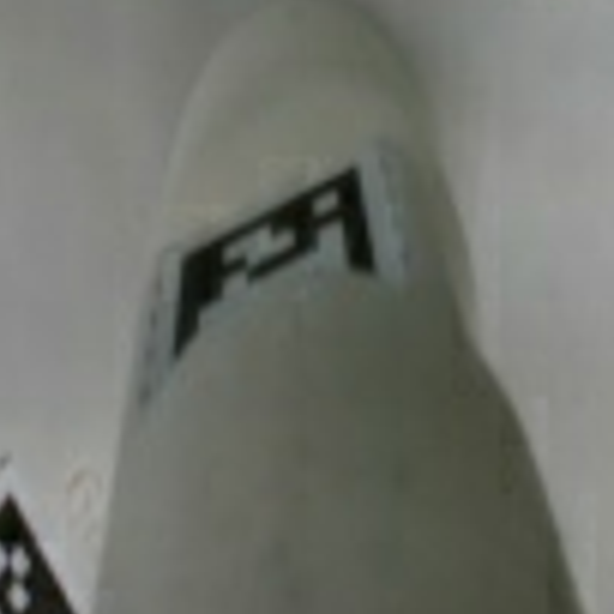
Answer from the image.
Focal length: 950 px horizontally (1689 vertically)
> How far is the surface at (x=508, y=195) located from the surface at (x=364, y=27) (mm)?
26 millimeters
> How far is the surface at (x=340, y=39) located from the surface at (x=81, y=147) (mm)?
40 millimeters
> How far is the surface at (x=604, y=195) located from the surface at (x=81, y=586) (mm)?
89 millimeters
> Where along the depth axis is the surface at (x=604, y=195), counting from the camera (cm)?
14.3 centimeters
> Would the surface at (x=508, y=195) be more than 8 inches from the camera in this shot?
no
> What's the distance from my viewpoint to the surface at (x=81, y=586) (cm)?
15.4 centimeters
